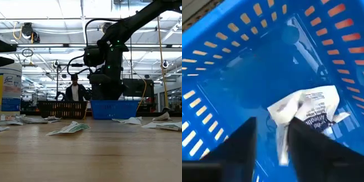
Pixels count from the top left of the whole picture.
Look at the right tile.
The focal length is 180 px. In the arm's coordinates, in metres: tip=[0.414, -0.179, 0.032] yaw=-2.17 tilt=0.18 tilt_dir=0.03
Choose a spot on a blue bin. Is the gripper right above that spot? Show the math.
Blue bin: at (213, 86)
Where the gripper would land: (273, 113)
Offset right in the image ≈ -0.044 m
Offset up in the image ≈ 0.017 m
Image right, in the arm's axes = (cos(yaw), sin(yaw)) = (cos(-2.17), sin(-2.17)) = (-0.564, -0.826)
Image up, in the arm's axes = (-sin(yaw), cos(yaw)) = (0.826, -0.564)
Move = offset right × image right + offset up × image up = -0.044 × (-0.564, -0.826) + 0.017 × (0.826, -0.564) = (0.039, 0.027) m
Target = tip + move = (0.414, -0.179) + (0.039, 0.027) = (0.453, -0.152) m
Distance to move = √(0.039² + 0.027²) = 0.047 m
Lined up (within 0.02 m)? 0.047 ≥ 0.02, so no
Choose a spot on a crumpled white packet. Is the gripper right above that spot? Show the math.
Crumpled white packet: at (311, 107)
Where the gripper would land: (273, 113)
Offset right in the image ≈ 0.025 m
Offset up in the image ≈ 0.005 m
Image right, in the arm's axes = (cos(yaw), sin(yaw)) = (cos(-2.17), sin(-2.17)) = (-0.564, -0.826)
Image up, in the arm's axes = (-sin(yaw), cos(yaw)) = (0.826, -0.564)
Move = offset right × image right + offset up × image up = 0.025 × (-0.564, -0.826) + 0.005 × (0.826, -0.564) = (-0.010, -0.023) m
Target = tip + move = (0.414, -0.179) + (-0.010, -0.023) = (0.404, -0.202) m
Distance to move = √((-0.010)² + (-0.023)²) = 0.025 m
Lined up (within 0.02 m)? 0.025 ≥ 0.02, so no
